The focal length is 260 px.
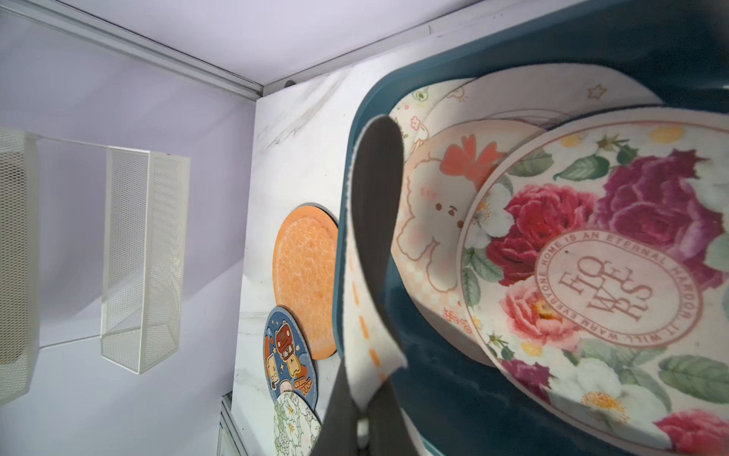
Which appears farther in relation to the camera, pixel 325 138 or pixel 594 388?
pixel 325 138

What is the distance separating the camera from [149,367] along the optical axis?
398 millimetres

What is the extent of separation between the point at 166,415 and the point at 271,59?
2.417 ft

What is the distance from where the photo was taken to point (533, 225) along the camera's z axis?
17.5cm

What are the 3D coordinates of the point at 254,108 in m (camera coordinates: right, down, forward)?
(-0.240, -0.248, 0.585)

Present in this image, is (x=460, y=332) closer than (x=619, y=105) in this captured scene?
No

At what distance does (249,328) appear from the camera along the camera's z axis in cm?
56.8

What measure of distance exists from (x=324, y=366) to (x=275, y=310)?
0.15 metres

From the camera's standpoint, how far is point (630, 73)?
148 mm

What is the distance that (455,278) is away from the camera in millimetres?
221

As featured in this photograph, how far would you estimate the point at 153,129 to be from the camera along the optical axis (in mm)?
471

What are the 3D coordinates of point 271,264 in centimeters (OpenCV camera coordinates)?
(-17.3, 7.3, 50.1)

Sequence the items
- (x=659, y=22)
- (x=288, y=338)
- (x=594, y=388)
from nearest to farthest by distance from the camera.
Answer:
1. (x=659, y=22)
2. (x=594, y=388)
3. (x=288, y=338)

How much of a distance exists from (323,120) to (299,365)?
0.36 m

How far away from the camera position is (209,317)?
1.977 feet

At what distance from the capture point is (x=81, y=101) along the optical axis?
0.40 metres

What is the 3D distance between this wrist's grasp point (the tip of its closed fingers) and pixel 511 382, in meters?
0.15

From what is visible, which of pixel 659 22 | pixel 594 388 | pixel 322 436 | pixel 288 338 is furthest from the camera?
pixel 288 338

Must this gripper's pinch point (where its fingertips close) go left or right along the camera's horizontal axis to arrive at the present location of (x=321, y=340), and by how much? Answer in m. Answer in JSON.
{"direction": "left", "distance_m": 0.057}

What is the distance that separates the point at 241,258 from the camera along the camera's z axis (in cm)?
62.2

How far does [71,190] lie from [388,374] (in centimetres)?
58.2

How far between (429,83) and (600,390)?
221mm

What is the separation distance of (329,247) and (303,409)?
25.2 centimetres

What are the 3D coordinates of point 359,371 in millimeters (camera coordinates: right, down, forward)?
(0, 36, 67)

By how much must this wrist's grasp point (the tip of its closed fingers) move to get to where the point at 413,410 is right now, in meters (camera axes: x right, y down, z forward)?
(0.040, 0.079, 0.096)

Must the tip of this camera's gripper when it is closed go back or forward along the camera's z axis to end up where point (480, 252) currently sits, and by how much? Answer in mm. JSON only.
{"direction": "forward", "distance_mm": 108}

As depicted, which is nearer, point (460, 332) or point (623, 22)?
point (623, 22)
